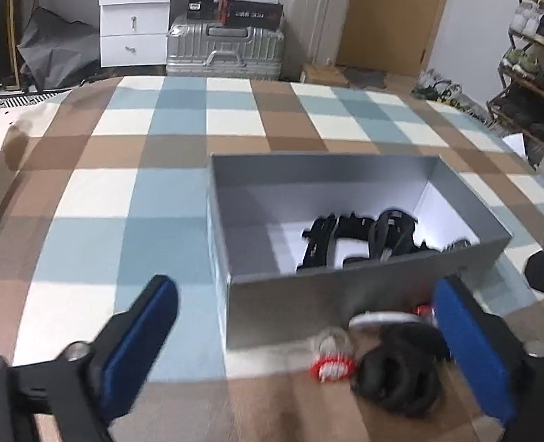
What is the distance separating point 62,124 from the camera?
0.317 m

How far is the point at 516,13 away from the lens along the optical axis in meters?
1.025

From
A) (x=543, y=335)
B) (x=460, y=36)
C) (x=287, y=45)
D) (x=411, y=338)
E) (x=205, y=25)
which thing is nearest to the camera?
(x=411, y=338)

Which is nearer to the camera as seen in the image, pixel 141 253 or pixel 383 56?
pixel 141 253

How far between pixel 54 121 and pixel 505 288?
0.478m

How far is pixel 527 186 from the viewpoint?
36.5 cm

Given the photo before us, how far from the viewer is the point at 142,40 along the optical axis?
129.7cm

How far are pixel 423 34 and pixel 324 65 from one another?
1034 millimetres

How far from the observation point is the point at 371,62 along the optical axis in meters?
2.000

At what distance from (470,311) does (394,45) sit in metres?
2.321

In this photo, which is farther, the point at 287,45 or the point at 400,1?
the point at 400,1

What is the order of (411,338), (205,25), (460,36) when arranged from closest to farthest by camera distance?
(411,338) → (205,25) → (460,36)

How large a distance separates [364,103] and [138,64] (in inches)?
51.09

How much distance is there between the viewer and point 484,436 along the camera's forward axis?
138 mm

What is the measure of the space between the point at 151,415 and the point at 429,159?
0.253 m

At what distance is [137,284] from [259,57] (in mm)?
1241

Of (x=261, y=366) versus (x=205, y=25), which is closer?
(x=261, y=366)

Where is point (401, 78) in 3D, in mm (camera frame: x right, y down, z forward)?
(874, -962, 2048)

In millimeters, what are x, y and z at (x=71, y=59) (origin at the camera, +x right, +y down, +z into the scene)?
(-982, -730, 1283)

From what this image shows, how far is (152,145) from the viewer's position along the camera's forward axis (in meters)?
0.311

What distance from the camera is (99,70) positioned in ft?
4.453

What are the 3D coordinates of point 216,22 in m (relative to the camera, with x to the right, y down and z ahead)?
(-0.235, -0.762, 1.151)

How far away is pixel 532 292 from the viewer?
0.735 feet
